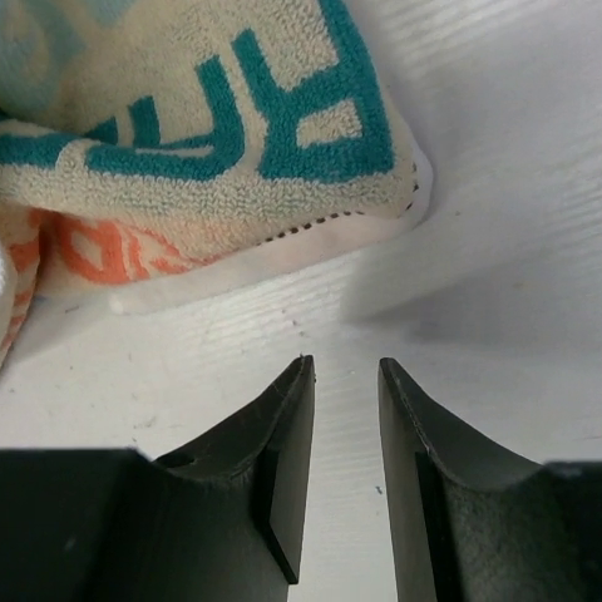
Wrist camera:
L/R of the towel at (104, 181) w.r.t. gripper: left
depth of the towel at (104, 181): 12 centimeters
